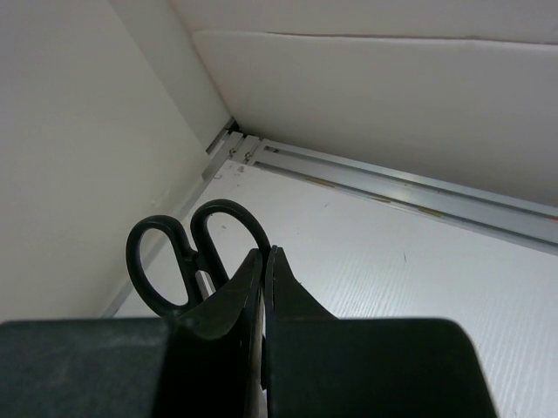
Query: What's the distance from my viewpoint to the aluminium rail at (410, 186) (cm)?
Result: 39.5
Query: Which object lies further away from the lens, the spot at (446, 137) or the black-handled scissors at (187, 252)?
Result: spot at (446, 137)
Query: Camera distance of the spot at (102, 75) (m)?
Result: 0.338
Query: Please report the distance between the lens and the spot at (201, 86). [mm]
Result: 452
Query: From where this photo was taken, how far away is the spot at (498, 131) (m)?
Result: 0.316
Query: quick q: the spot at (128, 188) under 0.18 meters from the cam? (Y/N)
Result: N
